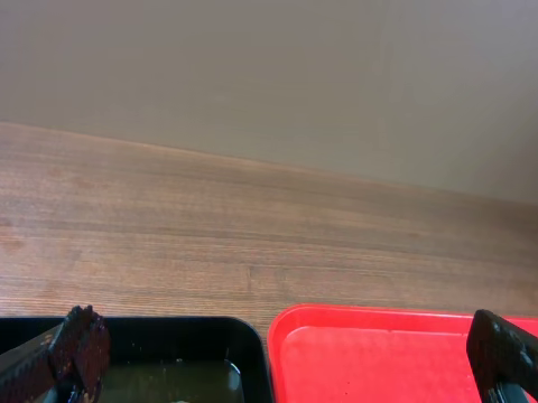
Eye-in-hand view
Does reaching the black tray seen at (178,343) mean moving the hand left or right? -> left
After going 3 inches forward, am I still short of the black tray? -> yes
How far vertically does the black tray sit from the gripper's forward line, in the gripper's own frame? -> down 5.3 inches
